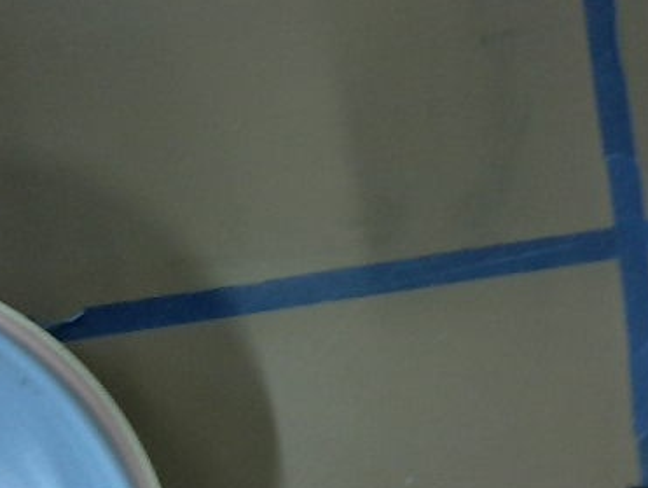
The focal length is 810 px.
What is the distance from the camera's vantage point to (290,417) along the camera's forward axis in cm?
26.3

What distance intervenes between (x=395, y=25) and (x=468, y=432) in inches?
5.17

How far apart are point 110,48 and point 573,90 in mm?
146

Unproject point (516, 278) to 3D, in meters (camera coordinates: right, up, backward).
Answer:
(0.061, -0.011, -0.259)

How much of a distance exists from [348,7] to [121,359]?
133mm

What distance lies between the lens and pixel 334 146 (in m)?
0.256

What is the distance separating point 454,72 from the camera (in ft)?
0.833

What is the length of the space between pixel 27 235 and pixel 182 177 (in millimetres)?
54

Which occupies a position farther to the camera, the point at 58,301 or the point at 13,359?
the point at 58,301

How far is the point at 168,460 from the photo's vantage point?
0.868 ft

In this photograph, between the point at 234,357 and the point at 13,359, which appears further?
the point at 234,357

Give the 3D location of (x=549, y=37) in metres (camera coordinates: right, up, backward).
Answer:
(0.070, 0.064, -0.252)

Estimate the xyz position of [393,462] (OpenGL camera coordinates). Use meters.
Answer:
(0.022, -0.070, -0.264)

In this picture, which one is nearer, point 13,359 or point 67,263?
point 13,359

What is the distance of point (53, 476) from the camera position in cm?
25.7

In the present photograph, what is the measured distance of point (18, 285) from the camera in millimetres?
262

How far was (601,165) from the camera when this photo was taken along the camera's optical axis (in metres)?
0.255

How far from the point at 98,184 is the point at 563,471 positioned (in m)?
0.174

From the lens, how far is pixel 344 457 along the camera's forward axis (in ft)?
0.867

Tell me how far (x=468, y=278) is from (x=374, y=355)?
39mm

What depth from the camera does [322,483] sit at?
0.869 feet
